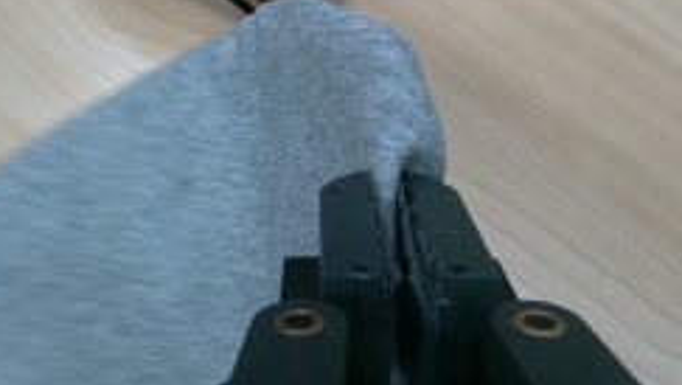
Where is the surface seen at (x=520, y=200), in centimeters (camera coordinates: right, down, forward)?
(5.6, 0.3, 19.0)

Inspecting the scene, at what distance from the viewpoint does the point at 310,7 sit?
174 mm

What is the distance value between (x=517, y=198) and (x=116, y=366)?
13.0 centimetres

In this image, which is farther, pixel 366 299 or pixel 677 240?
pixel 677 240

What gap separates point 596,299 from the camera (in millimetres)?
177

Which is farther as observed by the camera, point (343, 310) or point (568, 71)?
point (568, 71)

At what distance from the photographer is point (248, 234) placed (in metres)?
0.186

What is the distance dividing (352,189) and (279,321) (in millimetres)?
42

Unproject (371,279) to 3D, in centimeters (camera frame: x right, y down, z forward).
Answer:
(0.4, 1.1, 7.9)

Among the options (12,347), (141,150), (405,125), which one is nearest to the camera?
(405,125)

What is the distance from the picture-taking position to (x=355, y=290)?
79 mm

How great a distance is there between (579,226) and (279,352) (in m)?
0.145

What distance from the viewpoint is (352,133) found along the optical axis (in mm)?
142

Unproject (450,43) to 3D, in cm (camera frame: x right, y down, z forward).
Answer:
(3.9, -5.2, 21.5)

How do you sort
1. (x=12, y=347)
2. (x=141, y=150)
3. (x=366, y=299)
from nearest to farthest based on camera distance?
1. (x=366, y=299)
2. (x=12, y=347)
3. (x=141, y=150)

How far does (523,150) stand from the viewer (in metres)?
0.197

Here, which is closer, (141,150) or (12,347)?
(12,347)

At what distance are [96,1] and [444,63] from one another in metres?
0.135

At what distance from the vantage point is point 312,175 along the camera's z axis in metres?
0.167

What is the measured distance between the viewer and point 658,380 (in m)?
0.168

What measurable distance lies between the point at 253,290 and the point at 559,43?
0.134 m

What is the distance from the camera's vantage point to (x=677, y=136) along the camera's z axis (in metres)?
0.196

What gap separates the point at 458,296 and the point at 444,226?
1.6 cm
